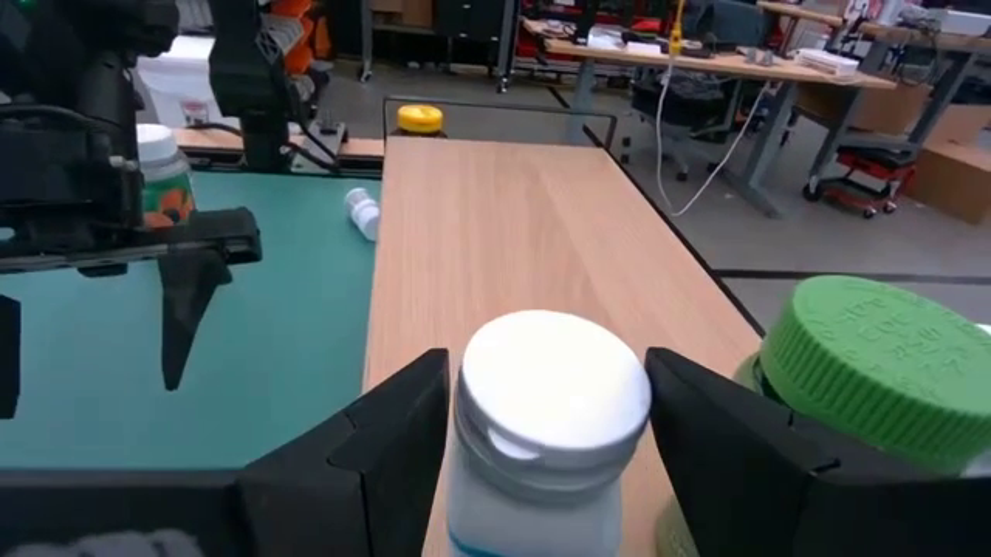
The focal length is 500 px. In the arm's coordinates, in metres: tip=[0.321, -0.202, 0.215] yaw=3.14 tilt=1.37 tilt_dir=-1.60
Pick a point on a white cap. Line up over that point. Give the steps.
White cap: pixel (552, 372)
Spot straight below the gripper: (545, 367)
Error right in the picture ≈ -0.001 m
Error up in the picture ≈ -0.010 m
Picture right, in the arm's axes = (cos(yaw), sin(yaw)) = (cos(3.14), sin(3.14)) = (-1.000, 0.002)
Picture up, in the arm's axes = (-sin(yaw), cos(yaw)) = (-0.002, -1.000)
Move = error right * picture right + error up * picture up = -0.001 * (-1.000, 0.002) + (-0.010) * (-0.002, -1.000) = (0.001, 0.010) m
Target = tip + move = (0.321, -0.202) + (0.001, 0.010) = (0.322, -0.192) m
Length of the move = sqrt(0.001^2 + 0.010^2) = 0.010 m
Lined up before moving (within 0.02 m)? 0.010 < 0.02, so yes
